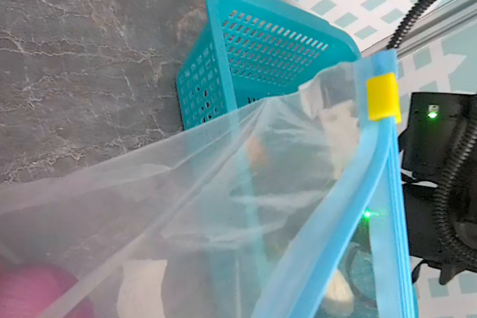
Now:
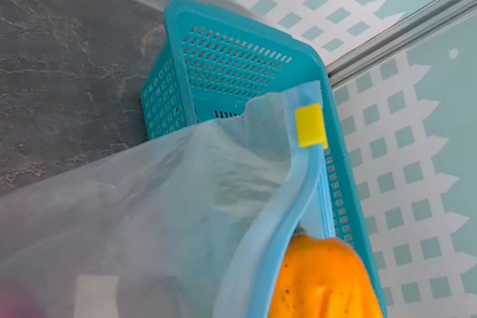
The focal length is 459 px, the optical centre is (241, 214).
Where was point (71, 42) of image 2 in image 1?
[109, 25]
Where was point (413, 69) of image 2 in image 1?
[447, 58]
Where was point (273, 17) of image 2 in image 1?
[307, 3]
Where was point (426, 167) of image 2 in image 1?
hidden
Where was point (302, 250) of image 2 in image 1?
moved
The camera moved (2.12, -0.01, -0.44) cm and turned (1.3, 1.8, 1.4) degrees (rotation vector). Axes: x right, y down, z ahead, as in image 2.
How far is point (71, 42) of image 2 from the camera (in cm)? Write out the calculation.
In image 1: (109, 25)
Lens distortion: small, but non-square pixels can throw off triangulation
Depth by eye ~ 45.6 cm
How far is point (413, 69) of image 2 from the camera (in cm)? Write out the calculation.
In image 1: (447, 58)
Lens distortion: small, but non-square pixels can throw off triangulation
Depth by eye ~ 77.9 cm
